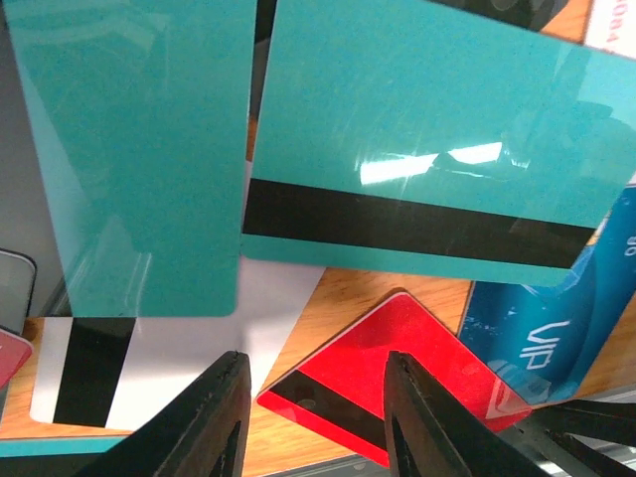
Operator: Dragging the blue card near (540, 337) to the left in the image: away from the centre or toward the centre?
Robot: Toward the centre.
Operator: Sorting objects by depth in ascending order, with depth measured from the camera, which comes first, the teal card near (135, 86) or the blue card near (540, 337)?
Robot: The teal card.
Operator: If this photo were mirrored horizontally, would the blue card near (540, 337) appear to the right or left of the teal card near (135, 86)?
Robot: Left.
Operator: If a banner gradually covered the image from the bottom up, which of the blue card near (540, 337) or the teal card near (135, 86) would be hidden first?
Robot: The blue card.
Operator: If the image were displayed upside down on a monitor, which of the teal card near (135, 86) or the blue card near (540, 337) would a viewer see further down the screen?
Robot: The teal card.
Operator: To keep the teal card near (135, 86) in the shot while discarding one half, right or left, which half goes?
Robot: Right.
